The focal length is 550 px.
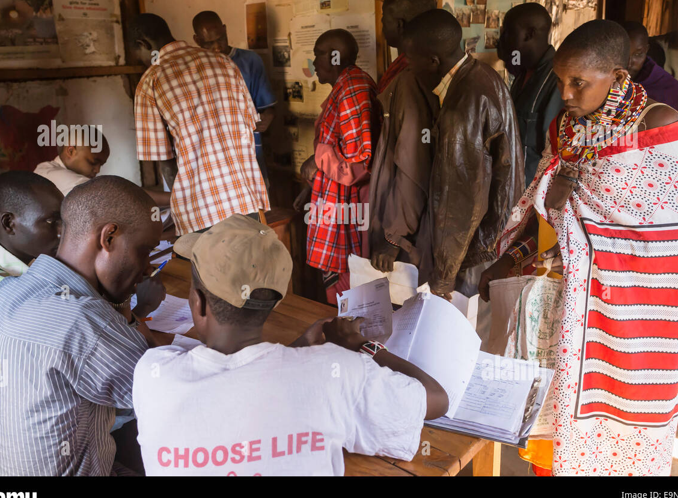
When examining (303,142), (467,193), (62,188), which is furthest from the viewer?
(303,142)

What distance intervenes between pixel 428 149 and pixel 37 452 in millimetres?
1723

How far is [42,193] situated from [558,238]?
1.58 metres

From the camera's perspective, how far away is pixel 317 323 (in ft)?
4.89

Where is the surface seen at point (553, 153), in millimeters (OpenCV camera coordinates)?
(703, -313, 1815)

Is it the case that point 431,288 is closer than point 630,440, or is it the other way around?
point 630,440

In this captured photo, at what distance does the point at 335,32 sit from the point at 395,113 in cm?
77

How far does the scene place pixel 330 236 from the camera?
116 inches

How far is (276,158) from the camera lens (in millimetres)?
4162

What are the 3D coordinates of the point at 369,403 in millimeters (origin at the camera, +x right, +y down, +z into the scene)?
(61, 306, 1102)

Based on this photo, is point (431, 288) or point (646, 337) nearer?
point (646, 337)

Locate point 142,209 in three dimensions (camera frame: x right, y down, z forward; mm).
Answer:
(-510, -101, 1431)

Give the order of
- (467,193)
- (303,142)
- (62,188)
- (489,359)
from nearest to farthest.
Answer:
(489,359) → (467,193) → (62,188) → (303,142)

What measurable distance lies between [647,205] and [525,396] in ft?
2.18

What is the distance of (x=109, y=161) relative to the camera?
4788 millimetres

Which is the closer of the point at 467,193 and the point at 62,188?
the point at 467,193

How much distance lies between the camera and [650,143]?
157 centimetres

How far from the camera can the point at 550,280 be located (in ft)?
5.68

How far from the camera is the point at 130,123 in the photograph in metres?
4.88

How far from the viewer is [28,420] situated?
1.21 metres

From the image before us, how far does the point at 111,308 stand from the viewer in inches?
51.4

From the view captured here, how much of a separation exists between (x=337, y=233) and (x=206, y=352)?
1.92 m
